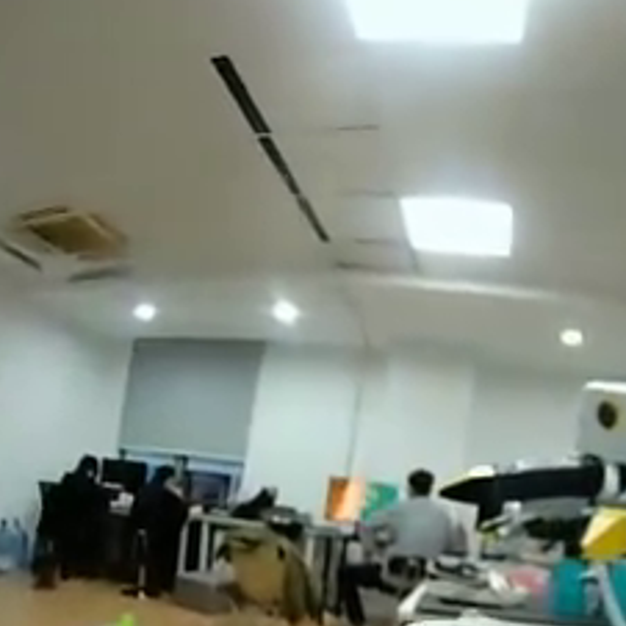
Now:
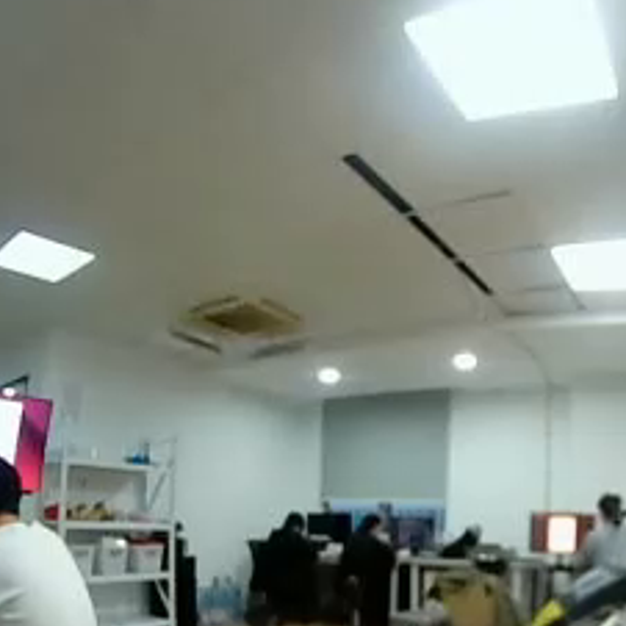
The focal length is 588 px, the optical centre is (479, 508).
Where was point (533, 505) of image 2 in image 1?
[333, 471]
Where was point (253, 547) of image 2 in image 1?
[44, 489]
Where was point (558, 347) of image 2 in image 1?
[383, 308]
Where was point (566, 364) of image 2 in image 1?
[389, 328]
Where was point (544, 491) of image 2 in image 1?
[346, 458]
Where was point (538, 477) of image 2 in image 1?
[342, 443]
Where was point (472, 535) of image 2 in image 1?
[267, 497]
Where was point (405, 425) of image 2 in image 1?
[213, 374]
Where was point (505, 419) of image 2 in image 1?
[316, 379]
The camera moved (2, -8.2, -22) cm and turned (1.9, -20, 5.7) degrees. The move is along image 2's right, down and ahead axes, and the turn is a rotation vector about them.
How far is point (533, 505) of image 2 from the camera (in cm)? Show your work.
Match in image 1: (333, 471)
Lens distortion: small
With the camera's turn undone = (333, 471) rotated by (-1.9, 20, -5.7) degrees = (539, 496)
Parallax in y = 496 - 505 = -9 px, too small to triangulate
Depth ≈ 516.1 cm
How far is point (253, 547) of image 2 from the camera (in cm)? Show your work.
Match in image 1: (44, 489)
Lens distortion: too large to triangulate
Depth ≈ 546.6 cm
